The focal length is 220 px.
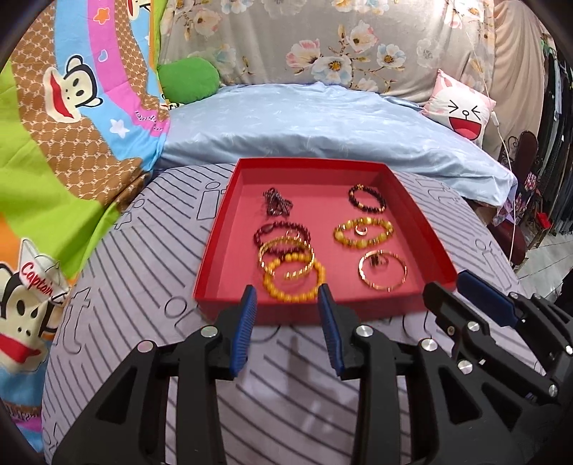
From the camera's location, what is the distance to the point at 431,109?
32.46 inches

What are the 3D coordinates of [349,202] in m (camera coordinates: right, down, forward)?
(0.097, -0.047, 0.325)

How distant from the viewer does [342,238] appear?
262 mm

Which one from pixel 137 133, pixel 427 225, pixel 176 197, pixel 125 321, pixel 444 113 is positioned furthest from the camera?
pixel 444 113

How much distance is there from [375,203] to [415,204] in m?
0.083

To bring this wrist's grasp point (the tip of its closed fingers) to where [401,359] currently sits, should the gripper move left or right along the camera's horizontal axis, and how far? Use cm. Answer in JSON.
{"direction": "right", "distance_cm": 4.2}

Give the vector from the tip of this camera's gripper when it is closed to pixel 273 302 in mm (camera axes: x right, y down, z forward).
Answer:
(-9, 16, 24)

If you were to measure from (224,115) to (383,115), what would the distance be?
0.569 m

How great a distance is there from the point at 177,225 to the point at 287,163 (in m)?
0.189

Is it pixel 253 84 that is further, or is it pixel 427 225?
pixel 253 84

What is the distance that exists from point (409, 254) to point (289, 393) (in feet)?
0.702

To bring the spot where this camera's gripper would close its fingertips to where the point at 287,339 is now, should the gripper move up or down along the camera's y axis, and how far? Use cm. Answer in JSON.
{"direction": "down", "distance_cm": 6.0}

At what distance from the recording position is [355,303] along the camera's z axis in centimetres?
15.8

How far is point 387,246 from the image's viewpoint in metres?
0.259

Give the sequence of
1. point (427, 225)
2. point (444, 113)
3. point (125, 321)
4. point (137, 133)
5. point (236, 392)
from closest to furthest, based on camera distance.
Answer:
point (236, 392) → point (125, 321) → point (427, 225) → point (137, 133) → point (444, 113)

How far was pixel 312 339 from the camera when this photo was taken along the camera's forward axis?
17.9 cm

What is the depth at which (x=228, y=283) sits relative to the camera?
22.0 cm

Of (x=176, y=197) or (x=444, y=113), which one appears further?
(x=444, y=113)

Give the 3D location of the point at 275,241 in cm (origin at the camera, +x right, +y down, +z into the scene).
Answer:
(-1.3, 1.1, 25.6)

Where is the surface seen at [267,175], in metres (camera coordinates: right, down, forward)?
(-0.030, -0.092, 0.343)

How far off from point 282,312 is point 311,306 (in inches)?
0.97

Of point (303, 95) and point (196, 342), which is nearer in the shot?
point (196, 342)

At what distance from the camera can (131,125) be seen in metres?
0.415

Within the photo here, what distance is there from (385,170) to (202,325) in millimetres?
338

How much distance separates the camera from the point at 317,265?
0.232m

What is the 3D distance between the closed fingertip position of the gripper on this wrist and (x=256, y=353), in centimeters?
8.4

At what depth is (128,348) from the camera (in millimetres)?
155
